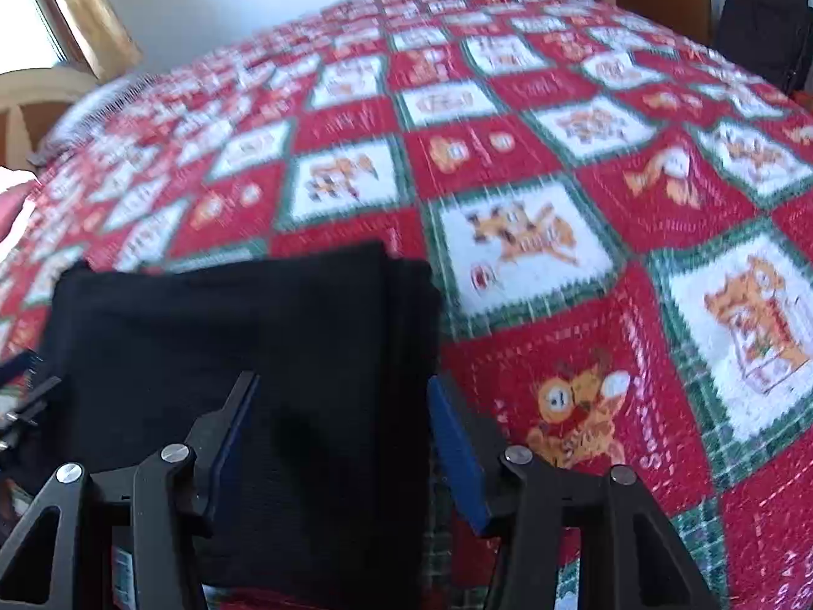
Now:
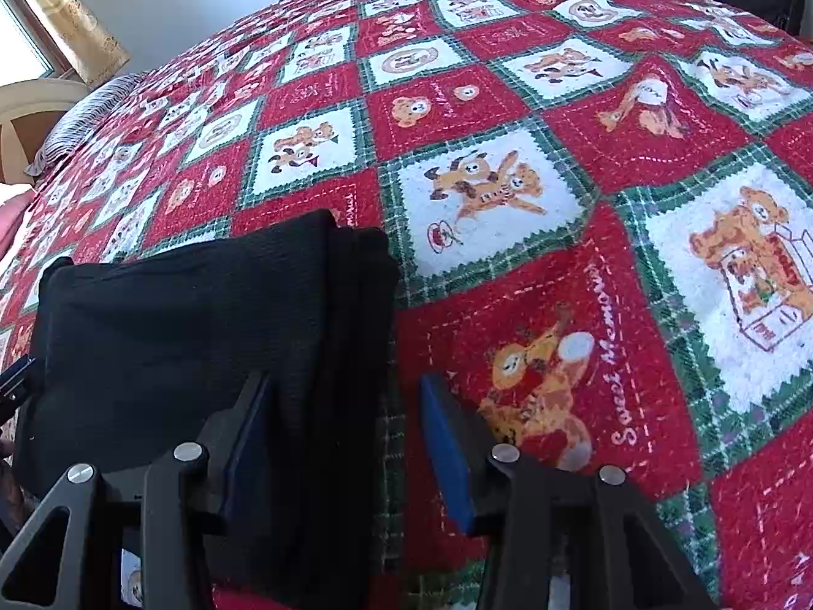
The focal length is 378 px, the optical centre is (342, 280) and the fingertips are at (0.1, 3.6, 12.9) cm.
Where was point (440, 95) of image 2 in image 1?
[477, 142]
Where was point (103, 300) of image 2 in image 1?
[138, 310]
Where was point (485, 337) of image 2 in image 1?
[529, 372]
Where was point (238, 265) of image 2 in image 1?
[291, 289]
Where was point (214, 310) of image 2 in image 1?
[262, 329]
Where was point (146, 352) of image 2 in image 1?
[185, 363]
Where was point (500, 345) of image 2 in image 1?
[543, 380]
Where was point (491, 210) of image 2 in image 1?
[530, 257]
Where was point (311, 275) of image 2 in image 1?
[370, 306]
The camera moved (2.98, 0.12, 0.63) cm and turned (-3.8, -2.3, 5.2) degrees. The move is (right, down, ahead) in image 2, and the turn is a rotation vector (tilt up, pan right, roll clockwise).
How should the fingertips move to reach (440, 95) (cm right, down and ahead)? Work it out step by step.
In image 1: (477, 142)
Lens distortion: noticeable, but triangulation still works here
Without the rotation = (477, 142) rotated by (3.8, 2.3, -5.2) degrees = (484, 97)
Shift in x = 484 - 440 = 44 px
Pixels from centre = 484 - 342 = 142 px
Depth = (focal length × move right - pixels from centre × move ahead) / shift = (378 × 2.98 - 142 × 0.63) / 44 = (1126.44 - 89.46) / 44 = 1036.98 / 44 = 23.6 cm
Right of the camera ≈ 6.9 cm
Down from the camera ≈ -13.0 cm
From the fingertips = (right, down, depth) - fingertips = (6.9, -13.0, 23.6) - (0.1, 3.6, 12.9) = (6.8, -16.6, 10.7) cm
If I closed now, would that point be between the fingertips? no
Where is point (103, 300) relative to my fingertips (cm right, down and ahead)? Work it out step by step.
In image 1: (138, 310)
Lens distortion: too large to triangulate
Depth by eye ≈ 17.4 cm
Right of the camera ≈ -12.9 cm
Down from the camera ≈ 1.0 cm
From the fingertips = (right, down, depth) - fingertips = (-12.9, 1.0, 17.4) - (0.1, 3.6, 12.9) = (-13.0, -2.6, 4.5) cm
If I closed now, would that point be between the fingertips? no
